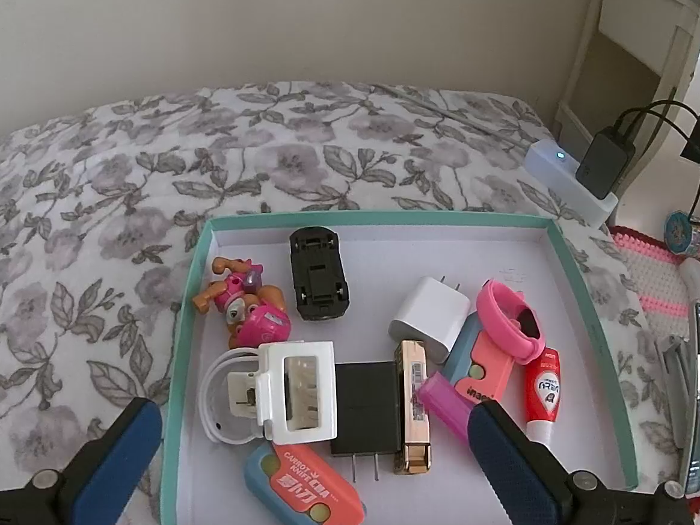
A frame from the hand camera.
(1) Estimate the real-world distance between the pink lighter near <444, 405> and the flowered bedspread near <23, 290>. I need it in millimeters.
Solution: ~378 millimeters
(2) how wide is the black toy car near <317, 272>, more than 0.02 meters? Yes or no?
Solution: Yes
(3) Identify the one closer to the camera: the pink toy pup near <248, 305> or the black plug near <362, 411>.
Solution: The black plug
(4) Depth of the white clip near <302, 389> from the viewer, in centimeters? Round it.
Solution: ~19 centimeters
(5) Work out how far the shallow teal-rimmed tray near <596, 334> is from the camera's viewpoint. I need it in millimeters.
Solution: ~217 millimeters
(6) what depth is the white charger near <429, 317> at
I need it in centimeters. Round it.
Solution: ~22 centimeters
